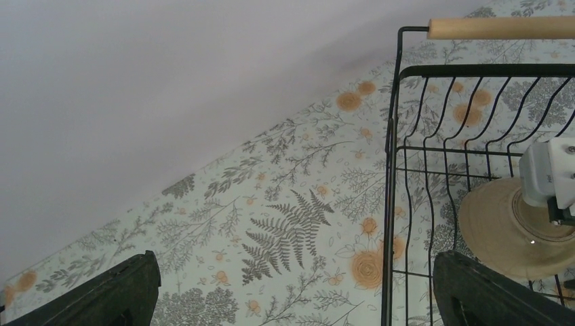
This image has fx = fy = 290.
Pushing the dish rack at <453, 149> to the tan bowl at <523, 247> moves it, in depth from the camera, closer
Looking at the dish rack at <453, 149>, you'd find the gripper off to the left in this shot.
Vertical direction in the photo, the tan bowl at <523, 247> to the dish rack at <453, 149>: up.
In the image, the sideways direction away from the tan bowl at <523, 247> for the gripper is left.
